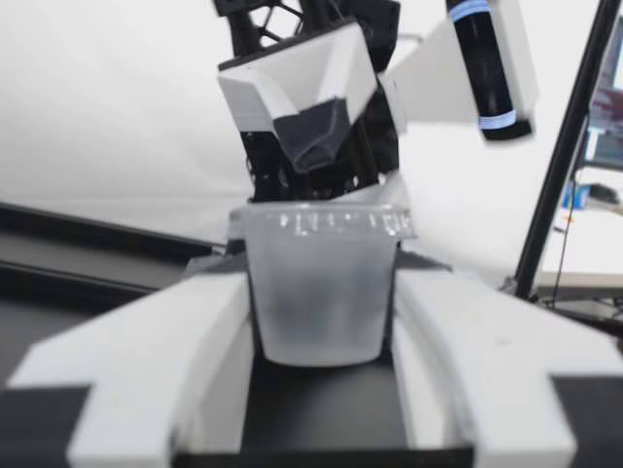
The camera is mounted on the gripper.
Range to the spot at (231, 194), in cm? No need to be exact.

Approximately 90 centimetres.

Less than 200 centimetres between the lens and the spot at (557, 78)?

Yes.

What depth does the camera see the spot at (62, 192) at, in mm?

I'd say 817 millimetres.

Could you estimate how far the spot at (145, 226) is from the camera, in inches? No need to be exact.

I'd estimate 33 inches.

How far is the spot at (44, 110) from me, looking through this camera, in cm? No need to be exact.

Around 77 centimetres.

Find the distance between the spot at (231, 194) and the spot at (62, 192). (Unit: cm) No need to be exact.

Close to 22 centimetres.

